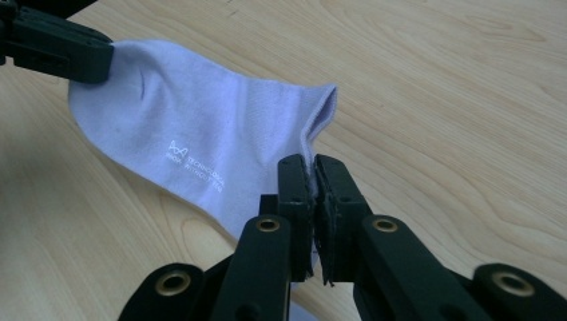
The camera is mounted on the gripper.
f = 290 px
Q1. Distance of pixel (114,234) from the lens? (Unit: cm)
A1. Approximately 18.8 cm.

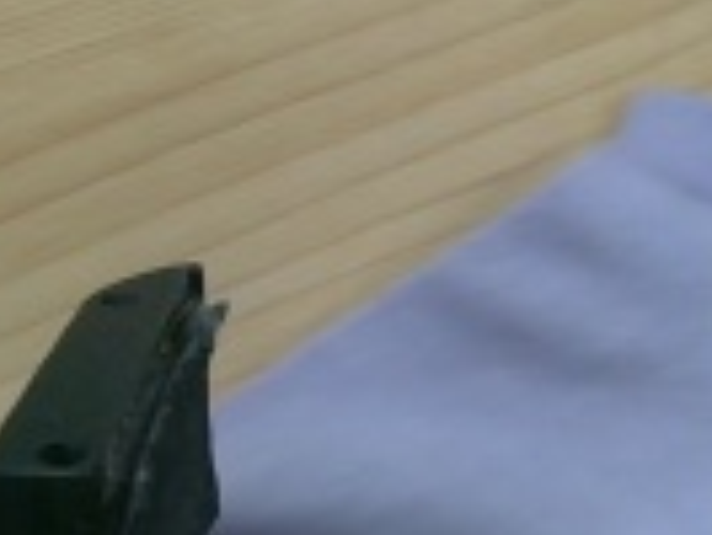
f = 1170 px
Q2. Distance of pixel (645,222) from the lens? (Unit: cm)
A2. Approximately 17.3 cm.

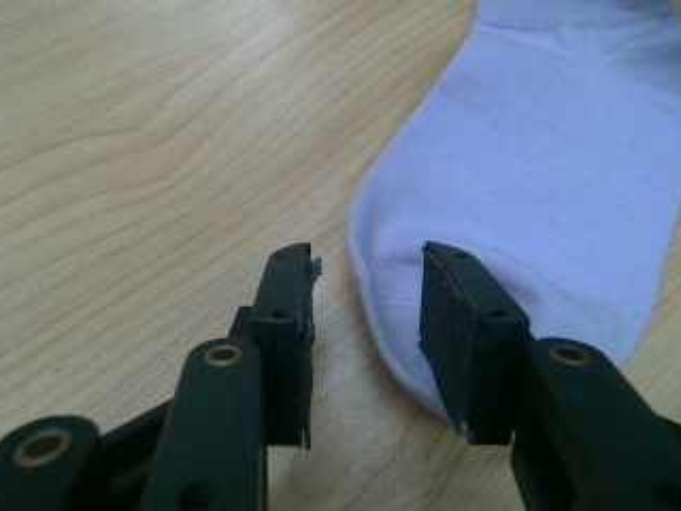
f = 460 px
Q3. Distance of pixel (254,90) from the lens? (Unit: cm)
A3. Approximately 16.1 cm.

